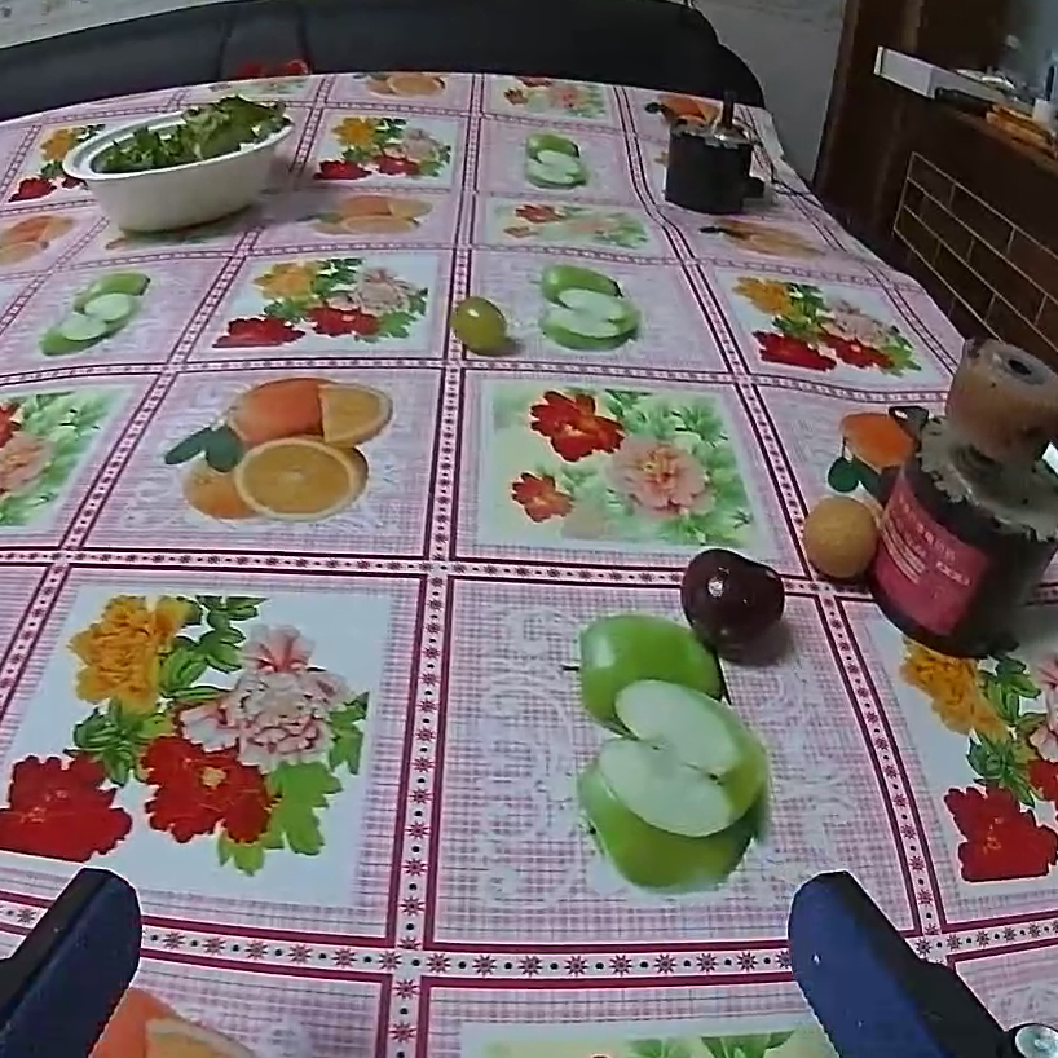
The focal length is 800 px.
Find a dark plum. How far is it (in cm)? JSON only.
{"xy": [732, 603], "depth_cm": 20.4}
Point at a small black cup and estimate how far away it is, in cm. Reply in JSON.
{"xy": [713, 163], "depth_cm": 44.1}
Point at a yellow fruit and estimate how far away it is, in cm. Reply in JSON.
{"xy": [842, 534], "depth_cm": 22.7}
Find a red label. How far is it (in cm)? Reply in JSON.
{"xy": [940, 573], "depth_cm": 20.3}
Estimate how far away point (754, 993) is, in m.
0.15
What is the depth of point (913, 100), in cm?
91.5
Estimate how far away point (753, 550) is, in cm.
24.7
